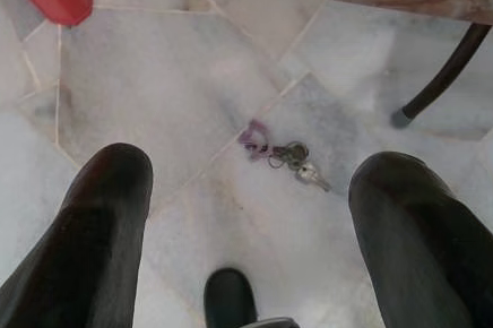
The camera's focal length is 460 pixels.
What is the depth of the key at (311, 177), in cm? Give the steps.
Actual span ≈ 4.4 cm
Opposite edges: (301, 167), (322, 189)
Span in pixels = √((322 − 301)² + (189 − 167)²) = 30 px
Depth = focal length × actual span ÷ span in pixels = 460 × 4.4 ÷ 30 = 67.5 cm
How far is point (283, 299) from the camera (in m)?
0.654
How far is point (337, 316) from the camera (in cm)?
65.3
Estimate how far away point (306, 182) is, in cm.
66.9
